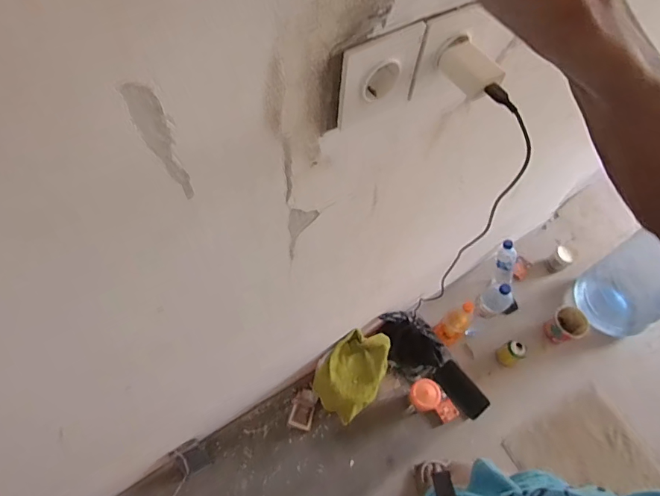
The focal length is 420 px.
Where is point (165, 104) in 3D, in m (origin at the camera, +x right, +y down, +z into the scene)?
(-0.115, -0.100, 0.295)

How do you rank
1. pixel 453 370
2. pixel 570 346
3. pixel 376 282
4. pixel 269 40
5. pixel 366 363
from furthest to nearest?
pixel 570 346 → pixel 453 370 → pixel 366 363 → pixel 376 282 → pixel 269 40

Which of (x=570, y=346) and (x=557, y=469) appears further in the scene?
(x=570, y=346)

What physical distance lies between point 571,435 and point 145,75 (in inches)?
57.74

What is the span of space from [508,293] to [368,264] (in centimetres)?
60.8

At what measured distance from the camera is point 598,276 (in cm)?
136.9

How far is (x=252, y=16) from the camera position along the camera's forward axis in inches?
11.13

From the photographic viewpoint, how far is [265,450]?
3.701 ft

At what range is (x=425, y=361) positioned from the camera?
1225 millimetres

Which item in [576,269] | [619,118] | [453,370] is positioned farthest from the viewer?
[576,269]

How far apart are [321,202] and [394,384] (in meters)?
0.876

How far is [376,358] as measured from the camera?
1.098 m

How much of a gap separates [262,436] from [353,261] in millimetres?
672

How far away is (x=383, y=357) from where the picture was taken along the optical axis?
1.094 metres

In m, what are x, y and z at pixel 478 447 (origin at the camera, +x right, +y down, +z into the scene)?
(0.436, 0.586, 1.240)

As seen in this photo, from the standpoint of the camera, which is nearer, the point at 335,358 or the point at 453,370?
the point at 335,358

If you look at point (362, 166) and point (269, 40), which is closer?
point (269, 40)

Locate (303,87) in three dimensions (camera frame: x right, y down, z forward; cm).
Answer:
(-2.2, -13.5, 35.5)

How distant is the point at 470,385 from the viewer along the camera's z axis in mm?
1201

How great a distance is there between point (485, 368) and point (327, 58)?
4.063ft

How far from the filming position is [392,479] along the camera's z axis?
1183mm

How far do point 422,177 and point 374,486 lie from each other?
2.838 feet

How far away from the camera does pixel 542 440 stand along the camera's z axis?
1239mm
